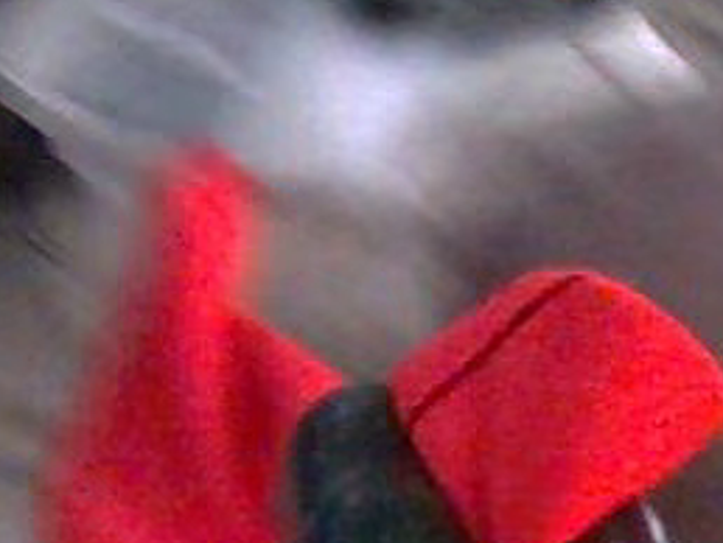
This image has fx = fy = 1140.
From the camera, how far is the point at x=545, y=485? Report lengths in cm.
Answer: Approximately 6.9 cm.
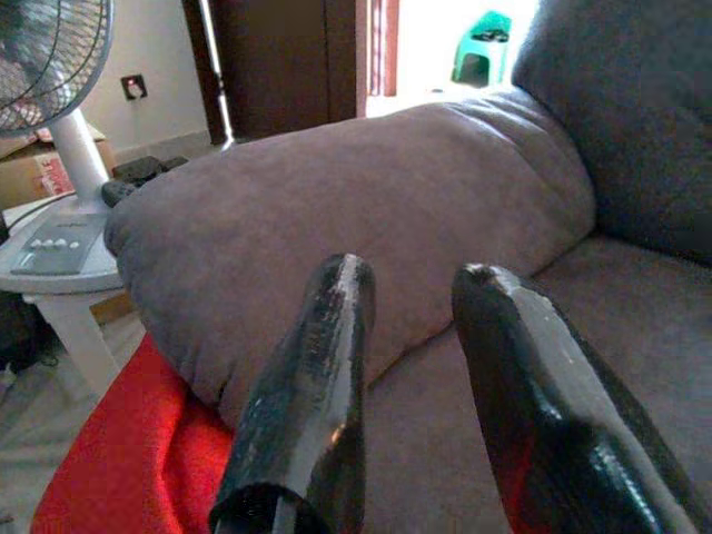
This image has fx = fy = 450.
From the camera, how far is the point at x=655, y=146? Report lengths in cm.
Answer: Approximately 52.6 cm.
